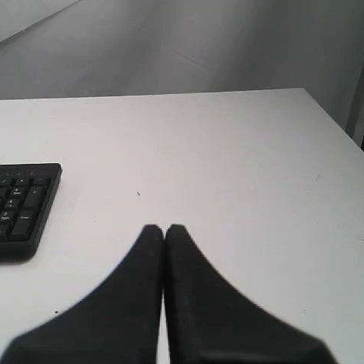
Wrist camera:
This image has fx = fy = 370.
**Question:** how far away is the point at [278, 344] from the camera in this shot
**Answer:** About 5.6 cm

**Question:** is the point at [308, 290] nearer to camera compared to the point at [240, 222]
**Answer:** Yep

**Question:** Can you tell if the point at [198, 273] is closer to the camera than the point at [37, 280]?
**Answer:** Yep

